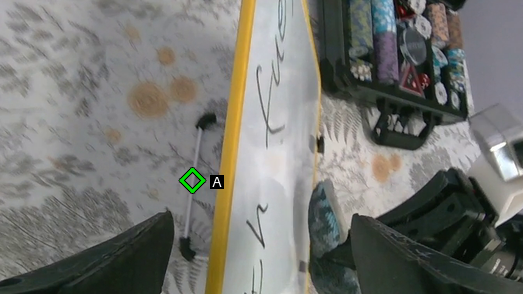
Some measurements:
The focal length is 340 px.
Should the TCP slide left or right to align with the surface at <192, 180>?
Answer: left
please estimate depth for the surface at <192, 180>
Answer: 353 mm
